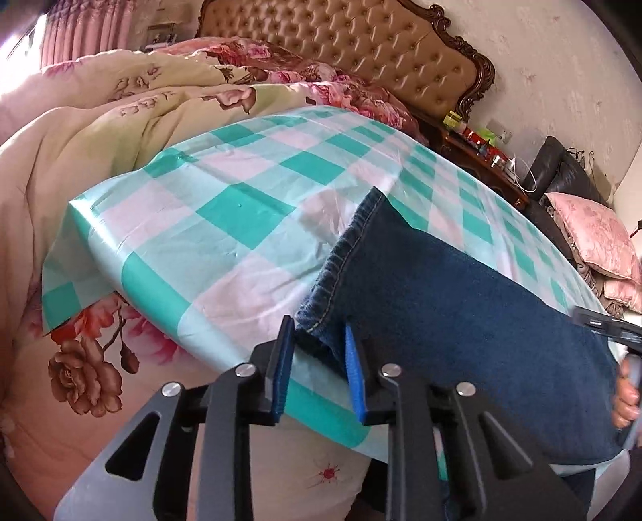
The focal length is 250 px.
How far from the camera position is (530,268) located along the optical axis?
0.994ft

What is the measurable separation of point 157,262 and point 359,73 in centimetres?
154.2

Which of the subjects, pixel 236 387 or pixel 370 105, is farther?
pixel 370 105

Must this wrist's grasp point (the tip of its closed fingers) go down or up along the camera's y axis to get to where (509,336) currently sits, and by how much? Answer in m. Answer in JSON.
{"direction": "down", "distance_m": 0.032}

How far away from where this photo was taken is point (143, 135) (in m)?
0.248

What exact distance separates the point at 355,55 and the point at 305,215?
4.868 feet

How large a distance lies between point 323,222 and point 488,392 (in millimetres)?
187

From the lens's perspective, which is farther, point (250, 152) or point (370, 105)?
point (370, 105)

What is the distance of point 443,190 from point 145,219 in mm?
399

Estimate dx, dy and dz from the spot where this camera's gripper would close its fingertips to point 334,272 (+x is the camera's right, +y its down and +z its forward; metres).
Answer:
(0.008, -0.030, 0.004)

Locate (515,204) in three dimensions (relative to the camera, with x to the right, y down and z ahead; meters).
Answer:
(0.987, -0.300, 0.941)

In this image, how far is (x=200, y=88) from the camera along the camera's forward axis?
0.387 meters

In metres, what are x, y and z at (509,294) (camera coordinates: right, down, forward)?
(0.204, 0.033, 0.209)

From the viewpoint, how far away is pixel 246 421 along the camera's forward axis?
6.0 centimetres

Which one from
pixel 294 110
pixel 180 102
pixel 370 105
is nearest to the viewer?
pixel 180 102

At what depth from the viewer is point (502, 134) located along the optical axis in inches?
41.43

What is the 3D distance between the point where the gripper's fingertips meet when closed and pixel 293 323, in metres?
0.023

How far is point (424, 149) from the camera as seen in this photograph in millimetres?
503

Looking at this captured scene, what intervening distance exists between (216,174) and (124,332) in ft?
0.616

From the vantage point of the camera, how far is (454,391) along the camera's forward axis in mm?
63

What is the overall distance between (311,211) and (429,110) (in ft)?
4.570

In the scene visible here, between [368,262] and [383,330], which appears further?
[368,262]

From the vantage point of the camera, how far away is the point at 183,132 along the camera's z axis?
299mm

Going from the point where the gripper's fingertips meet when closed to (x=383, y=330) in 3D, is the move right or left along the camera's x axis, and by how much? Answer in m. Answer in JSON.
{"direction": "right", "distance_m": 0.039}

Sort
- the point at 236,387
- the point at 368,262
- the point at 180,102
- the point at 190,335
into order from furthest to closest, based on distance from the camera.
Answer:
1. the point at 180,102
2. the point at 368,262
3. the point at 190,335
4. the point at 236,387

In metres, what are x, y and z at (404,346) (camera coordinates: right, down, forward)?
(0.052, 0.050, 0.141)

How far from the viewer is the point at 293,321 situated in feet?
0.371
